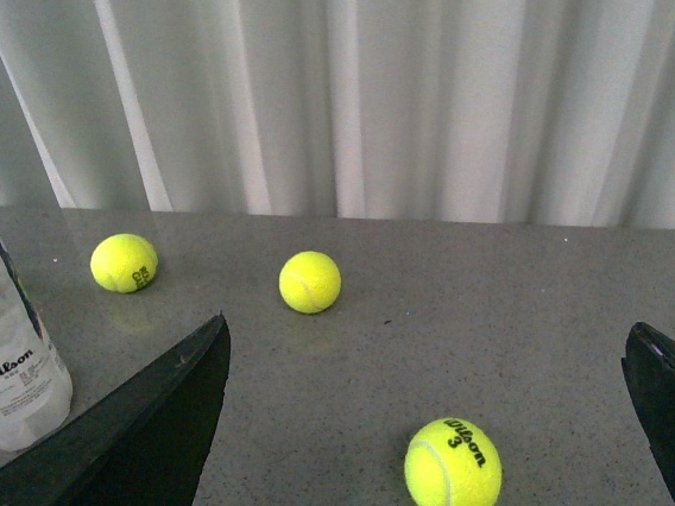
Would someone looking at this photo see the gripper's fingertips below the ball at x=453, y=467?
No.
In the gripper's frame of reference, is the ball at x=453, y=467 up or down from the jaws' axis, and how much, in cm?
It's 22.0 cm down in the gripper's frame.
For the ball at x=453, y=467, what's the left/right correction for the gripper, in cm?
Around 3.9 cm to the right.
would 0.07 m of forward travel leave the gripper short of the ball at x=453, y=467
Yes
